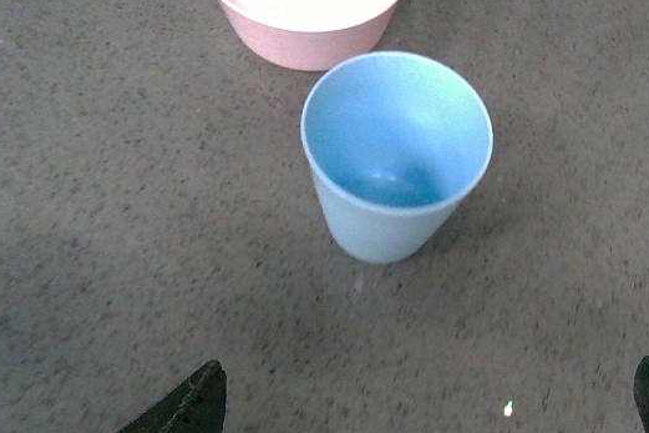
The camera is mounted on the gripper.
The pink bowl located at (308, 13) appears at a camera distance of 333 millimetres.
The left/right gap between the gripper fingers and the pink bowl located at (308, 13) measures 63 millimetres to the left.
